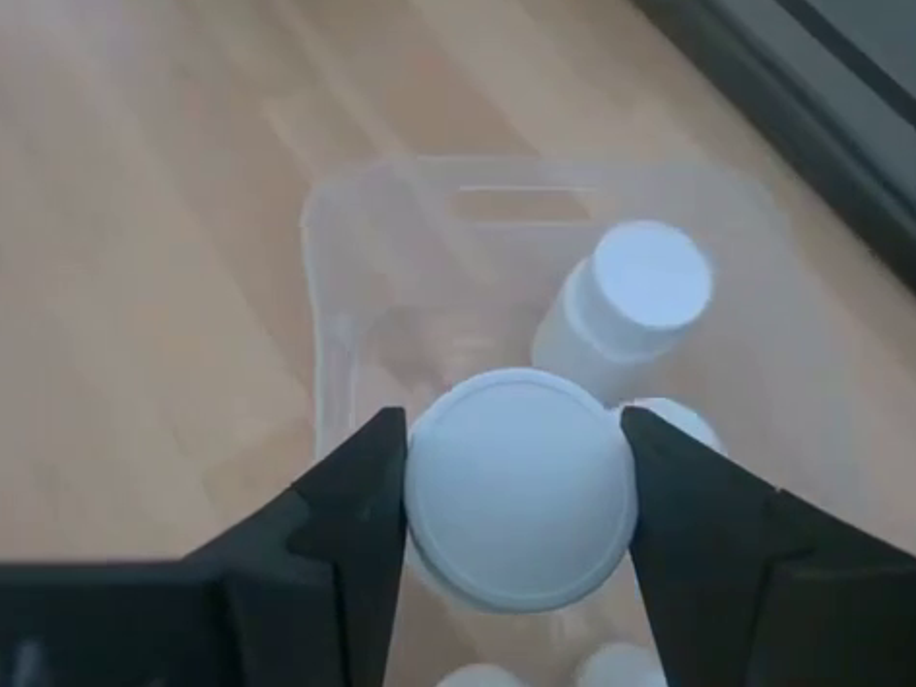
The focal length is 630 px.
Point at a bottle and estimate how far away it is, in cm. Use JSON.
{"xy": [635, 292], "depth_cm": 18.1}
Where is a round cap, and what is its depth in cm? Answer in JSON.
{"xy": [519, 466], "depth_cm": 9.4}
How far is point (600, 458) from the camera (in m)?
0.095
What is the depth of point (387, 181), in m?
0.270
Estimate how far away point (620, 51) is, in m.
0.306
